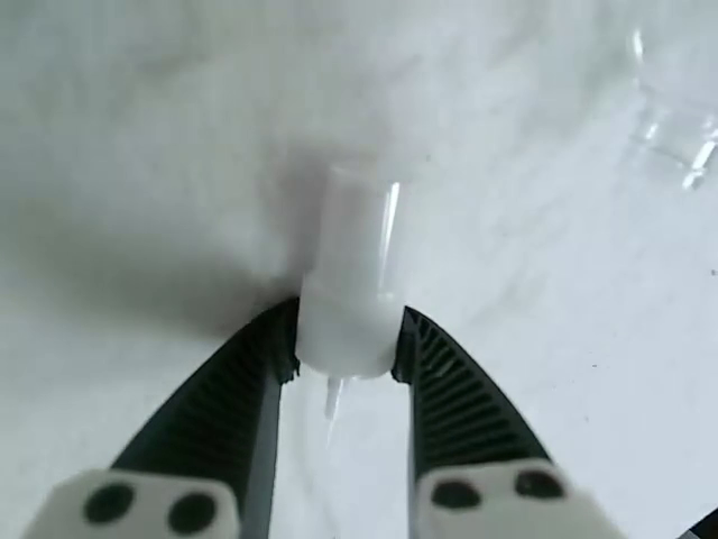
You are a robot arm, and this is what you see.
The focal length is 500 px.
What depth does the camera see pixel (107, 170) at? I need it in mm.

110 mm

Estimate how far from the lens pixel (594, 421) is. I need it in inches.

9.9 in

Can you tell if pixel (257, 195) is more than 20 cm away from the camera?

No

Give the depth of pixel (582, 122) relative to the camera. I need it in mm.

153 mm

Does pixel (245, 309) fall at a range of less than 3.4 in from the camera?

No

